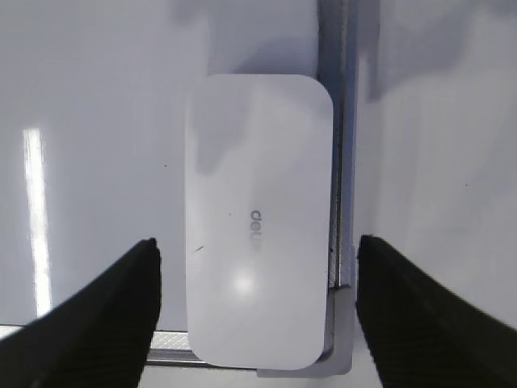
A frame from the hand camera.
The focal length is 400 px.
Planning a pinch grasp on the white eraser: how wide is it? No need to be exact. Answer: approx. 62 mm
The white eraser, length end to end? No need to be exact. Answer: approx. 132 mm
